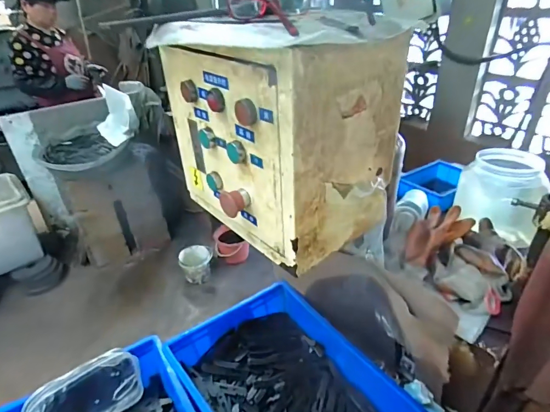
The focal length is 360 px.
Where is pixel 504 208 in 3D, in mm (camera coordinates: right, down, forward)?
(492, 5, 768)

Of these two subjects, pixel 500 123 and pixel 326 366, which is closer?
pixel 326 366

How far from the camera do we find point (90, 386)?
65.7 centimetres

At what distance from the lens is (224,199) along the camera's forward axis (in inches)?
19.53

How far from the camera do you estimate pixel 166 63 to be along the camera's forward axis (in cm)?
53.3

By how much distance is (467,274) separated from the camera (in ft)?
1.883

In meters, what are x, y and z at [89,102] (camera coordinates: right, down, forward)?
(-1.092, -0.608, 2.126)

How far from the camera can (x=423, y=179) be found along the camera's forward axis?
3.416 feet

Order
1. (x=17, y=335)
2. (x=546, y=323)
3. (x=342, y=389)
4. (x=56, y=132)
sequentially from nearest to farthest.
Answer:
(x=546, y=323)
(x=342, y=389)
(x=17, y=335)
(x=56, y=132)

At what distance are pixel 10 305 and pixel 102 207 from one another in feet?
2.141

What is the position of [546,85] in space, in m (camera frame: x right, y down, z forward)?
(1.535, -0.683, 2.023)

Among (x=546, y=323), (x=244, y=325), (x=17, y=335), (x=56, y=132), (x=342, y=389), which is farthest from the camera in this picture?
(x=56, y=132)

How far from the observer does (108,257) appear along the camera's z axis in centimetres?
204.3

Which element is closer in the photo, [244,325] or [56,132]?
[244,325]

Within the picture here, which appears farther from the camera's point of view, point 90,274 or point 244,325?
point 90,274

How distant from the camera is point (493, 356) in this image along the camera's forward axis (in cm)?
53.2

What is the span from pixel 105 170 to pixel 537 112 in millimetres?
2449

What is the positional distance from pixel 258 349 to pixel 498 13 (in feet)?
7.580

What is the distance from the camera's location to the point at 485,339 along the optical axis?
0.543m

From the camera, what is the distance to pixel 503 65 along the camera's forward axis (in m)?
2.154

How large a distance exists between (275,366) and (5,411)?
1.563ft

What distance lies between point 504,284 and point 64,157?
2.052 meters

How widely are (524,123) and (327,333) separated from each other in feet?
7.027
